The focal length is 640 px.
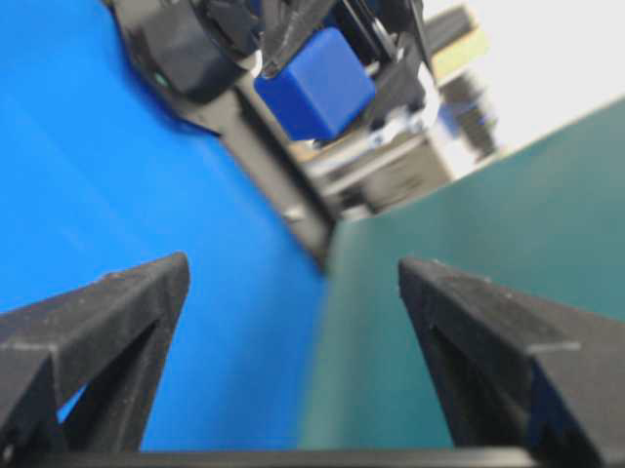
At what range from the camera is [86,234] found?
537 mm

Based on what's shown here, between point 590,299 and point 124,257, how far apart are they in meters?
0.45

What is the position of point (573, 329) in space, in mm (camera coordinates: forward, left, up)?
(96, -40, -13)

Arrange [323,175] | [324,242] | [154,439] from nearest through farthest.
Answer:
[154,439] → [324,242] → [323,175]

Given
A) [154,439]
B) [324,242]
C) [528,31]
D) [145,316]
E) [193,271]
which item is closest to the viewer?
[145,316]

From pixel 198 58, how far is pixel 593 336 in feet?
2.26

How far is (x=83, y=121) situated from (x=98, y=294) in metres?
0.52

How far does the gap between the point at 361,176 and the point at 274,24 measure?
7.275 ft

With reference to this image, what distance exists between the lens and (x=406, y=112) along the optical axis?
0.38 meters

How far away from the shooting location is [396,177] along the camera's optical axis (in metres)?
3.02

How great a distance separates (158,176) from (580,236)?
468mm

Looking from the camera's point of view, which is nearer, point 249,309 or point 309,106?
point 309,106

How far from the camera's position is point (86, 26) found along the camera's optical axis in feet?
2.17

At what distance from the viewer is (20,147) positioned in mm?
510

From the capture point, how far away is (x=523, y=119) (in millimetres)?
3730

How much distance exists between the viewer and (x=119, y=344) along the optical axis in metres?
0.11

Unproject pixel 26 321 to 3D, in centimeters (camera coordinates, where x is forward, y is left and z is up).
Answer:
(10.1, 4.5, -1.3)

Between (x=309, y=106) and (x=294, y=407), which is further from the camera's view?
(x=294, y=407)

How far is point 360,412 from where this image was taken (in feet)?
2.24

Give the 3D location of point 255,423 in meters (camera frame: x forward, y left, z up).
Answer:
(0.649, 0.055, -0.186)

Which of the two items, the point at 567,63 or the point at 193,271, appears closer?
the point at 193,271

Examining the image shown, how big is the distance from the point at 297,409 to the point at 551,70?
3.42m

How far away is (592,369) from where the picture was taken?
0.08 m
